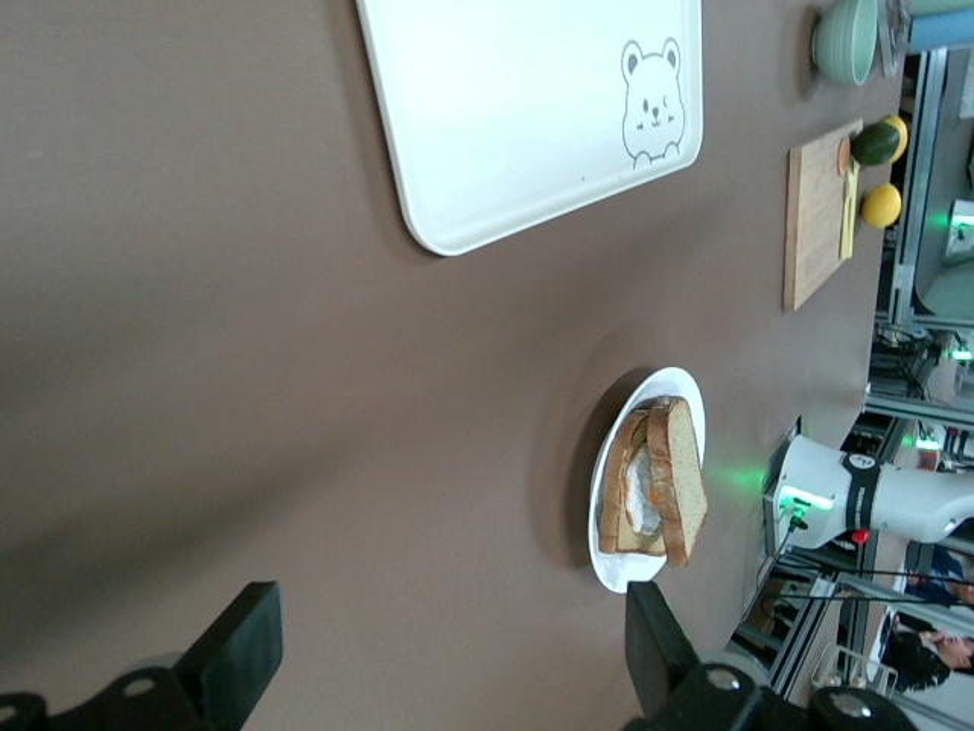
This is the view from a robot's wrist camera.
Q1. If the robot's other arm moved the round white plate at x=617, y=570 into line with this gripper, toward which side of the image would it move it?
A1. Left

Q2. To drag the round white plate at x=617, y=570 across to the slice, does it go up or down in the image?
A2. Up

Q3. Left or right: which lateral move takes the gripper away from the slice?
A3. Left

